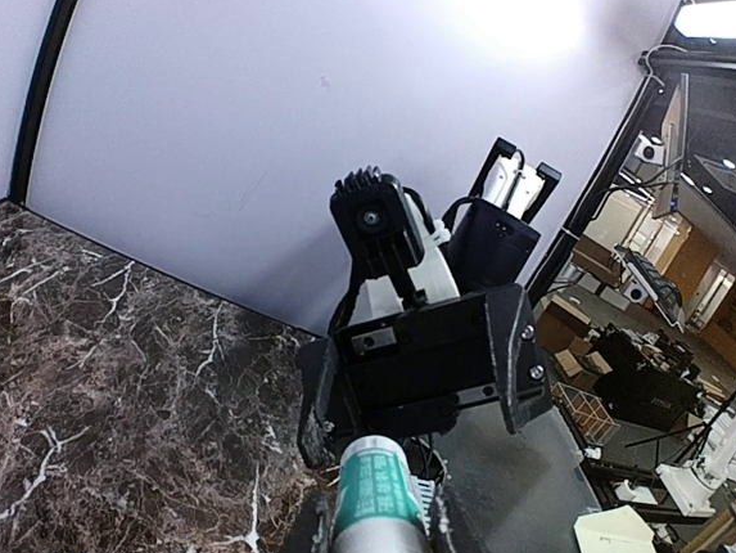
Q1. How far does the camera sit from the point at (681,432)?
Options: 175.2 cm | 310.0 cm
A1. 310.0 cm

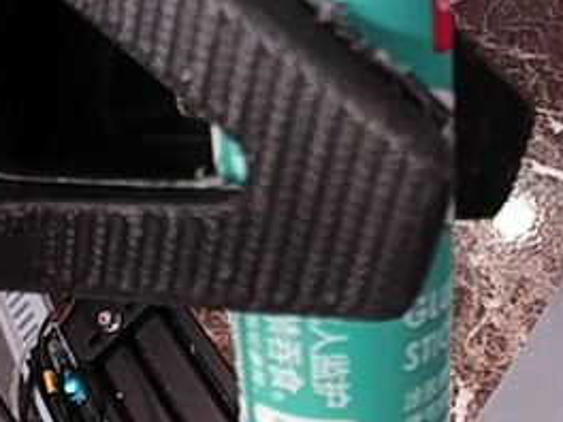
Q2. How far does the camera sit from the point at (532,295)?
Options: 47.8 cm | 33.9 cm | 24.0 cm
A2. 33.9 cm

